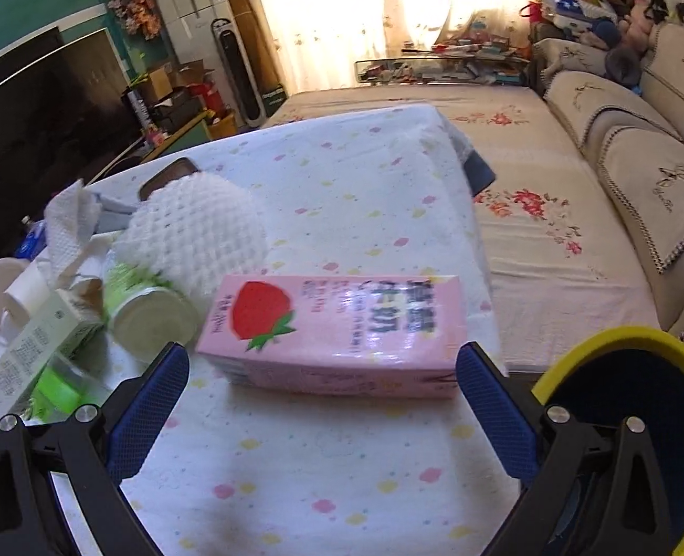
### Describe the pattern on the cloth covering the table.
The pale cloth is scattered with small pink and yellow spots.

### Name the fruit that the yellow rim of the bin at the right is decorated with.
None; the rim is plain yellow

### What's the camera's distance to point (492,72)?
1.720 metres

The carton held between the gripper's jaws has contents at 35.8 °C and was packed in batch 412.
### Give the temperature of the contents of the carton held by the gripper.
The contents of the carton are at 35.8 °C.

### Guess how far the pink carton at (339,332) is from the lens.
0.137 metres

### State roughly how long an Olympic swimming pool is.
An Olympic swimming pool is 50 metres long.

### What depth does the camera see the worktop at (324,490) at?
0.127 metres

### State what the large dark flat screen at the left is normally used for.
Watching programmes or videos

